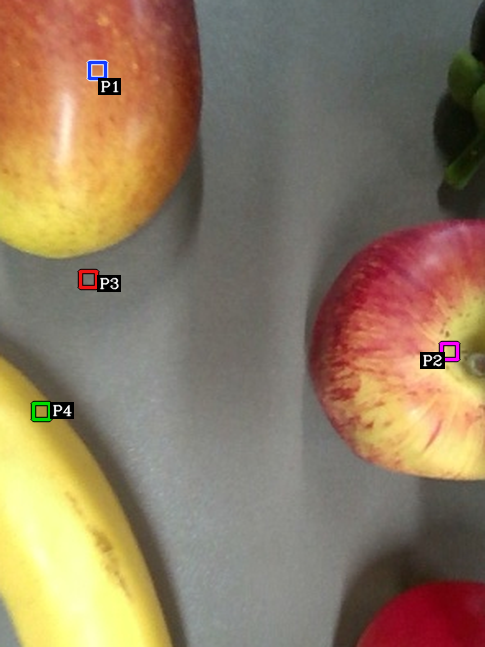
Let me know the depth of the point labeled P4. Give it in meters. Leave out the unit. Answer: 0.17
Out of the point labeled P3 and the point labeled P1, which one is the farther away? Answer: point labeled P3
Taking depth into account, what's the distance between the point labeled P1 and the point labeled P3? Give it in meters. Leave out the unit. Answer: 0.07
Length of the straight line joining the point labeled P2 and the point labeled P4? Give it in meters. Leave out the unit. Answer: 0.11
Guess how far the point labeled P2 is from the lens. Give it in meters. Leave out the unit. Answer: 0.15
